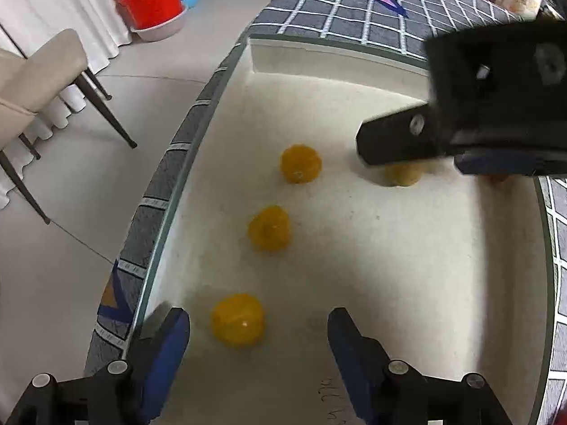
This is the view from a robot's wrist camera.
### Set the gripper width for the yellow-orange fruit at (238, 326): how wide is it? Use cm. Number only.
2.4

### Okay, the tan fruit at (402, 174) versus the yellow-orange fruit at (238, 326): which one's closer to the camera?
yellow-orange fruit

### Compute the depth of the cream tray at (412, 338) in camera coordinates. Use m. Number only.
0.118

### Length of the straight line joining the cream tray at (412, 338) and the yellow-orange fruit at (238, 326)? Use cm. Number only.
8.7

